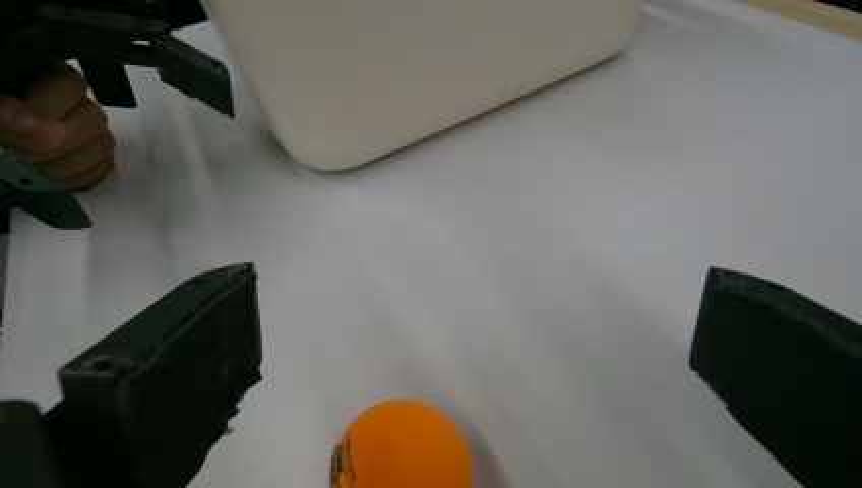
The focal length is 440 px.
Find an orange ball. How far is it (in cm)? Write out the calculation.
Position in the image: (403, 446)
Endpoints: (338, 443), (464, 443)
Span in pixels = 464 - 338 = 126 px
Real span ~ 3.5 cm
Depth = focal length * real span / span in pixels = 440 * 3.5 / 126 = 12.2 cm
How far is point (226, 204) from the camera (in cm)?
23.9
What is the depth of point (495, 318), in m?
0.178
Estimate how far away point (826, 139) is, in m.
0.227
